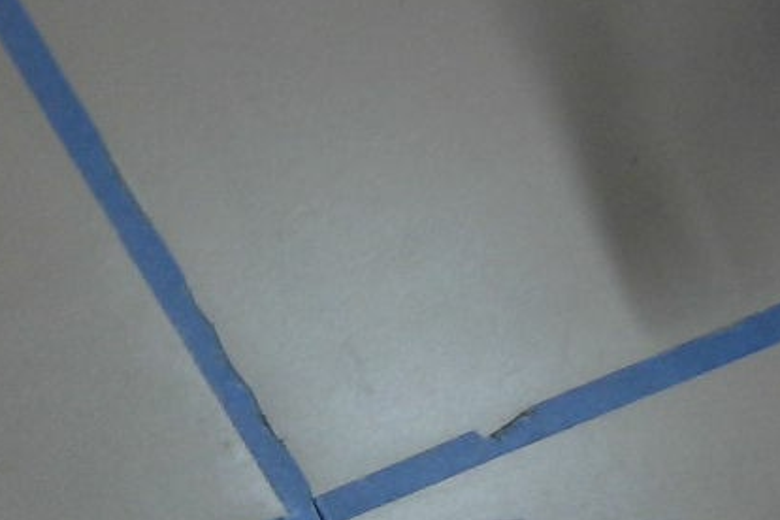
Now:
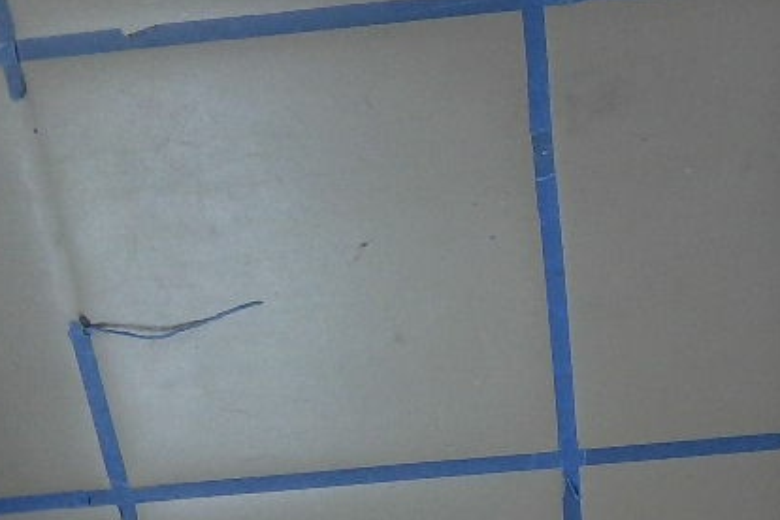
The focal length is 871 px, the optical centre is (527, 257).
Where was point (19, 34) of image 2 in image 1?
[318, 488]
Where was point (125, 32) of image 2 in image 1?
[485, 434]
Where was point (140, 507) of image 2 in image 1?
out of view
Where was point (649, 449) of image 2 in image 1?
out of view
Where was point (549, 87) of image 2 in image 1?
out of view
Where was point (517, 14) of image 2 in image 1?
out of view
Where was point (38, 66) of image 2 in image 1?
out of view
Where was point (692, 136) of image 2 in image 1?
out of view
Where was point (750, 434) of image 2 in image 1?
out of view
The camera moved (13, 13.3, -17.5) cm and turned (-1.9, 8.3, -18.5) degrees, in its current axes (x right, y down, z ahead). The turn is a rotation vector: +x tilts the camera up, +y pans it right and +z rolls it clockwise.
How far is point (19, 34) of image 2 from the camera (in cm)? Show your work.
Same point in image 1: (318, 488)
Lens distortion: small
Without the rotation = (318, 488) rotated by (1.9, -8.3, 18.5) degrees = (121, 367)
Shift in y = 367 - 34 = 333 px
Pixels from centre = 367 - 257 = 110 px
Depth = (focal length * move down - pixels from centre * move ahead) / shift = (871 * 13.3 - 110 * (-17.5)) / 333 = (11584.3 - (-1925)) / 333 = 13509.3 / 333 = 40.6 cm
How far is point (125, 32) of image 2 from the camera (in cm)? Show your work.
Same point in image 1: (485, 434)
Lens distortion: small
Without the rotation = (485, 434) rotated by (1.9, -8.3, 18.5) degrees = (309, 365)
Shift in y = 365 - 32 = 333 px
Pixels from centre = 365 - 257 = 108 px
Depth = (focal length * move down - pixels from centre * move ahead) / shift = (871 * 13.3 - 108 * (-17.5)) / 333 = (11584.3 - (-1890)) / 333 = 13474.3 / 333 = 40.5 cm
